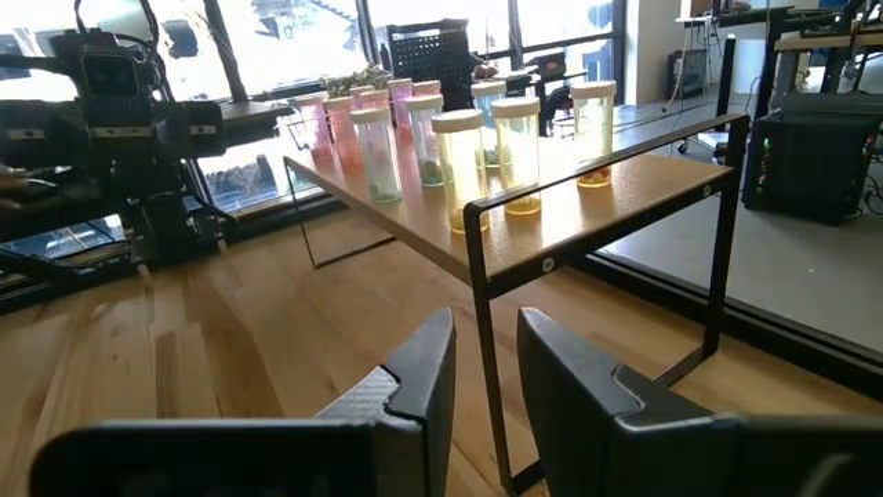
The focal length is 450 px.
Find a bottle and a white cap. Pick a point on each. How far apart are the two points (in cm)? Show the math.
Bottle: pixel (593, 95), depth ~ 25.9 cm
White cap: pixel (464, 119), depth ~ 23.7 cm
Difference in the image plane ~ 7.9 cm
Depth difference = 25.9 - 23.7 = 2.2 cm
Total distance = sqrt(difference in the image plane**2 + depth difference**2) = sqrt(7.9**2 + 2.2**2) = 8.2 cm
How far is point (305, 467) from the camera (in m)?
0.035
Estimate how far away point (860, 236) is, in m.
2.051
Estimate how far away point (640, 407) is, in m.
0.061
